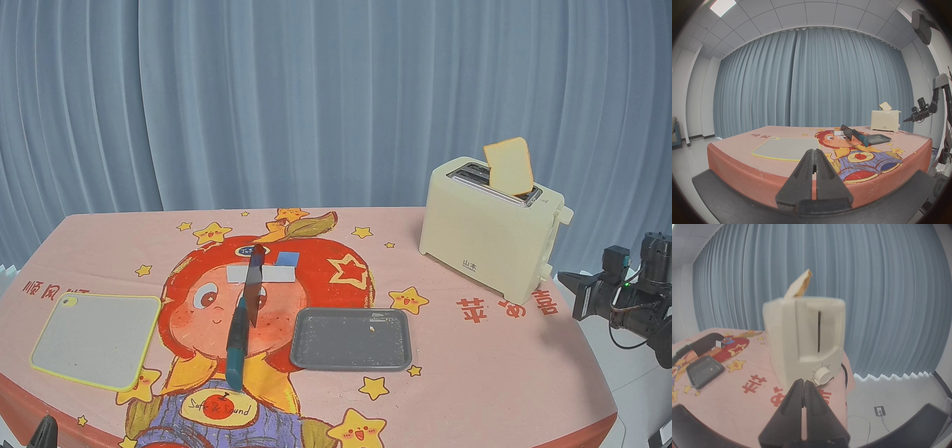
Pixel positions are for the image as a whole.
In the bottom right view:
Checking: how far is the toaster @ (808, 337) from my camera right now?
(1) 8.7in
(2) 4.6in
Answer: 2
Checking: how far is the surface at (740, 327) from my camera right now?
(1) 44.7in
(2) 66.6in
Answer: 1
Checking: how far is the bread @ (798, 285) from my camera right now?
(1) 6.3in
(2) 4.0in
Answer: 1
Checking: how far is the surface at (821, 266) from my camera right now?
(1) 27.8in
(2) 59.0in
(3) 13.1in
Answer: 1
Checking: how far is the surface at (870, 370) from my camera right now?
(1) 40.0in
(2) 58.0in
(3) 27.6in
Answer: 1
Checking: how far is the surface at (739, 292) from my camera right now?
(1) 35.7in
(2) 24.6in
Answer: 1
